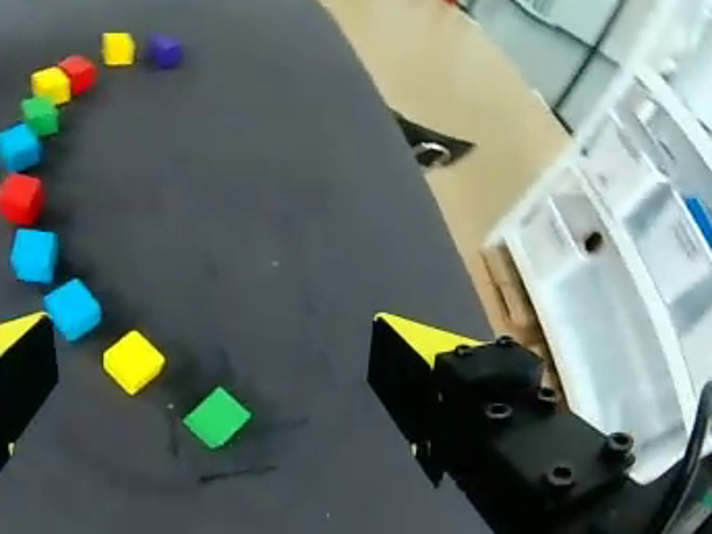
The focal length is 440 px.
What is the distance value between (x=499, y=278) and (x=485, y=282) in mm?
61

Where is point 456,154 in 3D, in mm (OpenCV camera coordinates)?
(274, -280, 1114)

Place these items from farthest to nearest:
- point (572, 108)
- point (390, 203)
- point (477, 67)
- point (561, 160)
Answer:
point (572, 108) → point (477, 67) → point (561, 160) → point (390, 203)

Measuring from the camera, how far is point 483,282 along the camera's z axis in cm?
168.5

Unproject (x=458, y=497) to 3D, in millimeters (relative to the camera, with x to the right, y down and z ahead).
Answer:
(105, 209, 350)

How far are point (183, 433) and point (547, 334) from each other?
4.950 feet

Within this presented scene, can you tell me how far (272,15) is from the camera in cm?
64.7

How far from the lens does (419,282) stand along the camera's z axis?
461 millimetres

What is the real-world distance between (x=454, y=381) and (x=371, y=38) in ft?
9.433

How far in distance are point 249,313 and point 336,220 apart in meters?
0.149

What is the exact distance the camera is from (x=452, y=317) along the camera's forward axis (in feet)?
1.497

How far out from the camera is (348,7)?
2.737 metres

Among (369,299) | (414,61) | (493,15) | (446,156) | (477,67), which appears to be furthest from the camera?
(493,15)

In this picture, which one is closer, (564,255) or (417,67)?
(564,255)

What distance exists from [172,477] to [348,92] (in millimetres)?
539

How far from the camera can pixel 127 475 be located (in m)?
0.246

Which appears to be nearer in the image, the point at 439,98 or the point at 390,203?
the point at 390,203

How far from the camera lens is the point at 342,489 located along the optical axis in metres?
0.313

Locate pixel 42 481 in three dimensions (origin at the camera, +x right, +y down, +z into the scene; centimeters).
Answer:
(-18.6, 15.9, 21.2)

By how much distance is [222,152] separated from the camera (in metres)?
0.434

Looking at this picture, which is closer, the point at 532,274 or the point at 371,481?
the point at 371,481

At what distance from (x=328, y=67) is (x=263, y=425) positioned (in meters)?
0.525

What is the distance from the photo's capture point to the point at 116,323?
29.5 centimetres
